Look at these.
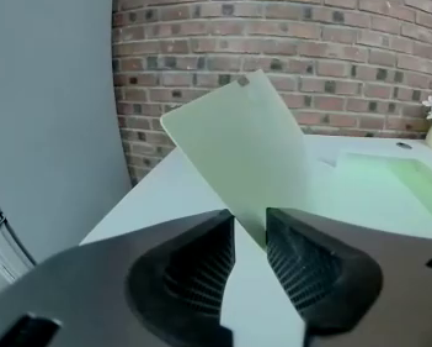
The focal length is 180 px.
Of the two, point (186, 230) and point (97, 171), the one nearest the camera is point (186, 230).
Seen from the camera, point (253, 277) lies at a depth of 22.6 cm.
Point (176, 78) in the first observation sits 60.9 cm from the camera.
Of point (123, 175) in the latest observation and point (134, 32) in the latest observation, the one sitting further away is point (123, 175) in the latest observation.
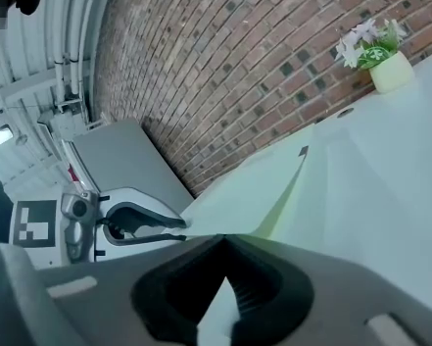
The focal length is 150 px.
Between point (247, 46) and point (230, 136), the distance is 41.7 cm.
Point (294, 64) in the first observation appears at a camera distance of 48.0 cm.
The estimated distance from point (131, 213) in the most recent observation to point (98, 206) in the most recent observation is 4.2 cm.
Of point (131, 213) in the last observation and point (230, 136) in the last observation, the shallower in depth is point (131, 213) in the last observation.
